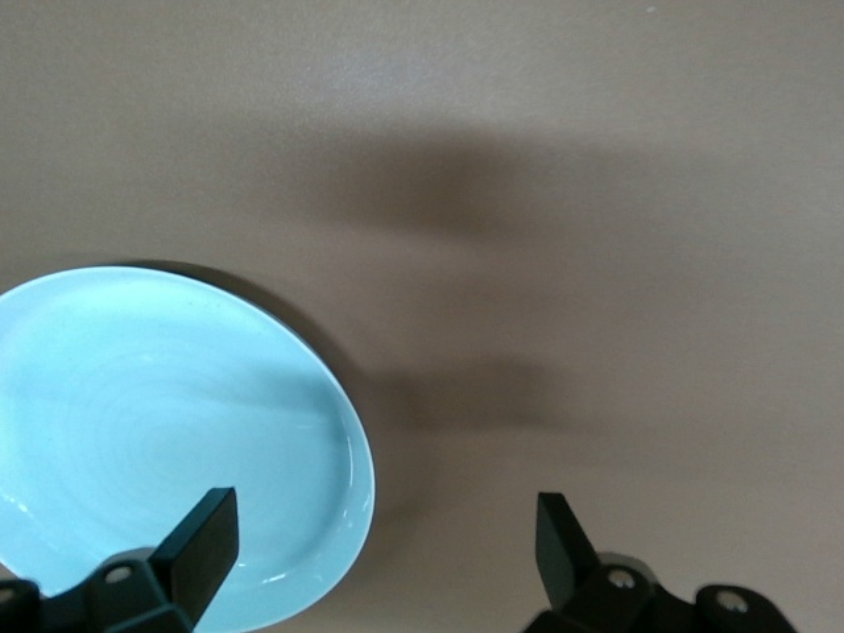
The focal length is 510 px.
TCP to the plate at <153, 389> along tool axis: 6.0 cm
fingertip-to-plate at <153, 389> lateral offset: 10.6 cm to the left
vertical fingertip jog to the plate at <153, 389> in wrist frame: 2.2 cm up
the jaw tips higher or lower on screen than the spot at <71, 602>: higher
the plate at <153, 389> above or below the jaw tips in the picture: above
